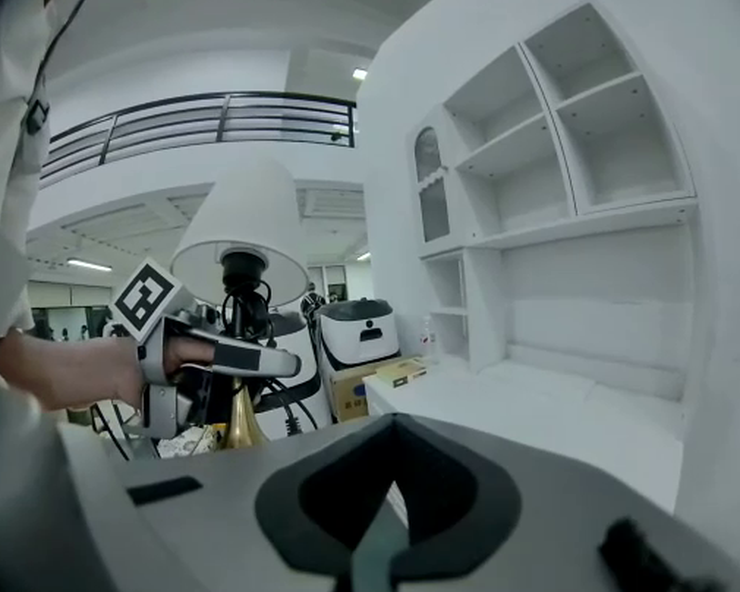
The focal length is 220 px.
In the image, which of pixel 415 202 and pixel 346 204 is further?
pixel 346 204

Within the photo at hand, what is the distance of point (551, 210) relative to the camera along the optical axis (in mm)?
635

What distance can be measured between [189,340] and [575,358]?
99.3 centimetres

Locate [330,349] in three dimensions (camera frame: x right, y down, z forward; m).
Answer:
(-0.284, 0.377, 1.541)

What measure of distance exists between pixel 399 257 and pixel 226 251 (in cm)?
159.2

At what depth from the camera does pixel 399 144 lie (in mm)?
1571

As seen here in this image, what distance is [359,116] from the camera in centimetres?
235.3

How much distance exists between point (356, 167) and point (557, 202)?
232.1 centimetres

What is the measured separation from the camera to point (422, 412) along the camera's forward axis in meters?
0.598

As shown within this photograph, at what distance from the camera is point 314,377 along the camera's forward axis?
1.308 meters

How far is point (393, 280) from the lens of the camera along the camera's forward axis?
6.247ft

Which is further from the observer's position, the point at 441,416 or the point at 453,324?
the point at 453,324

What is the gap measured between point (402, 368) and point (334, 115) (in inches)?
126.86

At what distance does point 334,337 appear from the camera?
1518 mm

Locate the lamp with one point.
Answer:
(236, 233)

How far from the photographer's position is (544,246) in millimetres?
691

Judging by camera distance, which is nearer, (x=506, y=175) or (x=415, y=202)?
(x=506, y=175)

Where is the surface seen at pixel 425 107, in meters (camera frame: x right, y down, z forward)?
(0.336, -1.261, 1.201)
